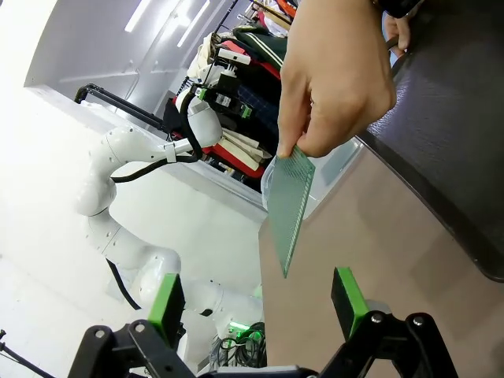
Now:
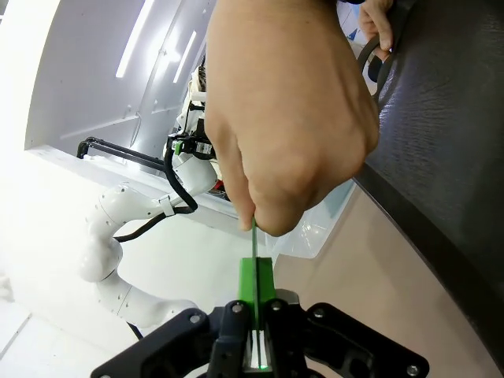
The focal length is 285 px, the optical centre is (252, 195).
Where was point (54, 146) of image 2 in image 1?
[53, 87]
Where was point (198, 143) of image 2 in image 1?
[219, 95]
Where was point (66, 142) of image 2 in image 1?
[64, 86]
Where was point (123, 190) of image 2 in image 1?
[131, 130]
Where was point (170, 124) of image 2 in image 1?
[166, 86]
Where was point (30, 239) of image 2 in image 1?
[13, 178]
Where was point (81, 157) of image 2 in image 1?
[79, 102]
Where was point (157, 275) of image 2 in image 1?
[135, 230]
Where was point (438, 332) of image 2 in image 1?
[417, 282]
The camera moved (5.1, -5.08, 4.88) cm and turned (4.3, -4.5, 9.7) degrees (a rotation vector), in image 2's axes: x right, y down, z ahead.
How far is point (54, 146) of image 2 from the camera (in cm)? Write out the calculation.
In image 1: (53, 87)
Lens distortion: too large to triangulate
Depth by eye ~ 204.8 cm
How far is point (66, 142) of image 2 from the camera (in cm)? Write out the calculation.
In image 1: (64, 86)
Lens distortion: too large to triangulate
Depth by eye ~ 223.8 cm
